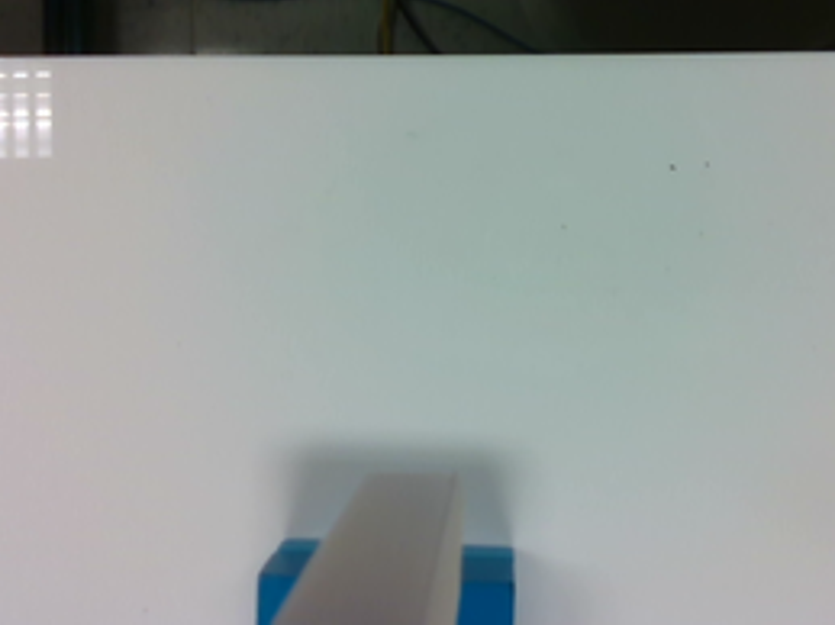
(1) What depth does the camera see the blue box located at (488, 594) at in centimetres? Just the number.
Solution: 26.8
